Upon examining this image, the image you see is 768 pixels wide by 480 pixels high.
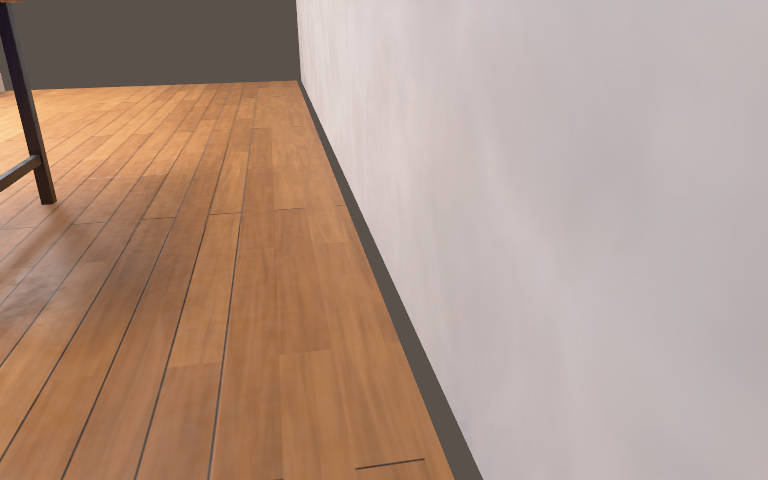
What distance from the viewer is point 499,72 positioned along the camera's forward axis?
0.81 metres

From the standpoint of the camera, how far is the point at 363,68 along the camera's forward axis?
2021 mm

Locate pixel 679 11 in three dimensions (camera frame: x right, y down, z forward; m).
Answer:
(0.225, -0.174, 0.447)

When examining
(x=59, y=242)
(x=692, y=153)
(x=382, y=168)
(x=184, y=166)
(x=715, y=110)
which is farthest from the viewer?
(x=184, y=166)

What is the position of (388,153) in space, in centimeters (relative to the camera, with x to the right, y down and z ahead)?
(1.3, -24.9, 168.7)

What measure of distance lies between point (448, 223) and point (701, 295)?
0.69m

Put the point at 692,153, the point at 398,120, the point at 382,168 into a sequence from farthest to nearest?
the point at 382,168
the point at 398,120
the point at 692,153

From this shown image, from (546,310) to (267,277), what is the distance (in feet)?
4.05

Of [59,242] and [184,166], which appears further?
[184,166]

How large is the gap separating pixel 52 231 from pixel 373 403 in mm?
1626

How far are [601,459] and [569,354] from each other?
115 mm

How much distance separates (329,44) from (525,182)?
2.59 m

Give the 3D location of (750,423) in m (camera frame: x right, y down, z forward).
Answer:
(0.256, 0.128, 0.410)

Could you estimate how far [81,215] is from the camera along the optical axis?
2.39 m

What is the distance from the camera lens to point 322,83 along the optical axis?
12.351 feet

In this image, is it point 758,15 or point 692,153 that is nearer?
point 758,15

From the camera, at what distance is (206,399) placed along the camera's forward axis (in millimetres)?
1262

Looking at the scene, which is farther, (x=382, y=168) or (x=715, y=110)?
(x=382, y=168)

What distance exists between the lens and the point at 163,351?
56.69 inches

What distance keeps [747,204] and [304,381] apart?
42.11 inches

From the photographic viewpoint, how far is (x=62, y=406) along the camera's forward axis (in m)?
1.25

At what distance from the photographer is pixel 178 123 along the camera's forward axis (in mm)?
4254

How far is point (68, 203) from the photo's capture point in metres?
2.54
